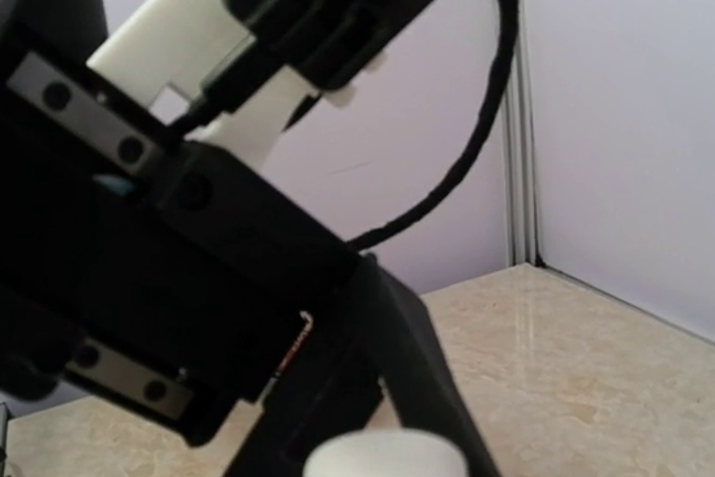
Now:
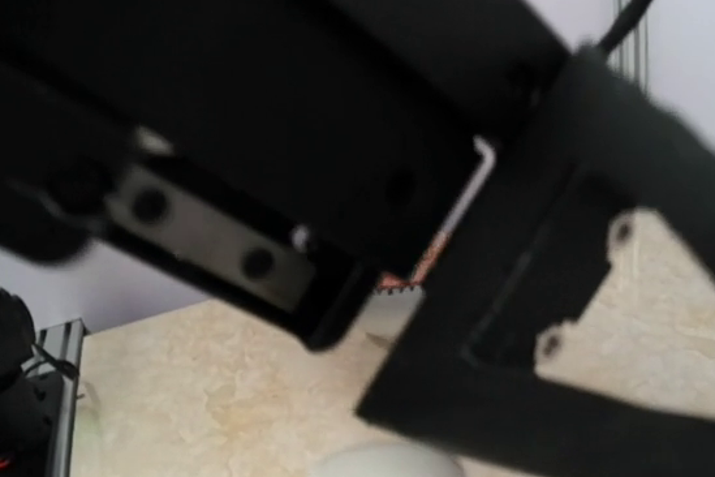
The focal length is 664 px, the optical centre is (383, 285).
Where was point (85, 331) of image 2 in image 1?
[9, 415]
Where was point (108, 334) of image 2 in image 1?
[32, 417]
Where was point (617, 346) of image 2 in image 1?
[503, 415]
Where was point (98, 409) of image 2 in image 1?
out of view
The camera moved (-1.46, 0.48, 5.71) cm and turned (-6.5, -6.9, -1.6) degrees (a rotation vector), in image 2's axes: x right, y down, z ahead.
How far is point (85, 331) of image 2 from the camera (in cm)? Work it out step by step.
Same point in image 1: (9, 415)
Lens distortion: too large to triangulate
Depth ≈ 71.6 cm
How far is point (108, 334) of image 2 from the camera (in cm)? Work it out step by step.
Same point in image 1: (32, 417)
Lens distortion: too large to triangulate
Depth ≈ 67.6 cm
